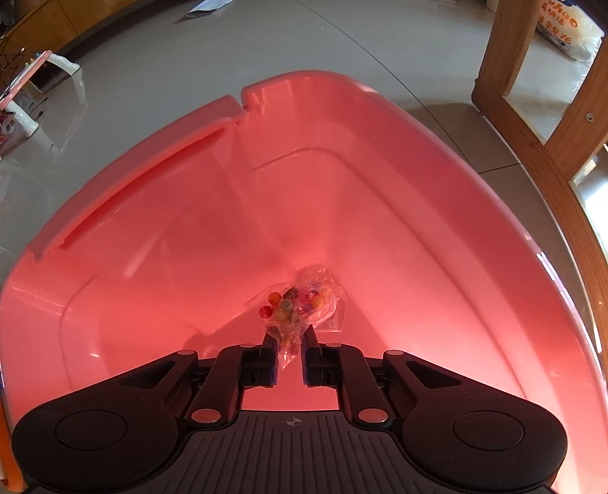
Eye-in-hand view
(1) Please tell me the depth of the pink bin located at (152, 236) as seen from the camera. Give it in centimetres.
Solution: The pink bin located at (152, 236) sits about 10.9 centimetres away.
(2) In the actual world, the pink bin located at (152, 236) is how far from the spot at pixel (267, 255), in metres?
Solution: Roughly 0.078 metres in a straight line.
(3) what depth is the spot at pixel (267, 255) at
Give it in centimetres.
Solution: I'd say 17.3 centimetres.
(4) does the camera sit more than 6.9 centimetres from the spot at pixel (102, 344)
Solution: Yes
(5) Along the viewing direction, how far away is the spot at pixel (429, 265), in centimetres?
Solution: Close to 10.3 centimetres.
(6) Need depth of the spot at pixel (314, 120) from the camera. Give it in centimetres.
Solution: It's about 10.0 centimetres away.
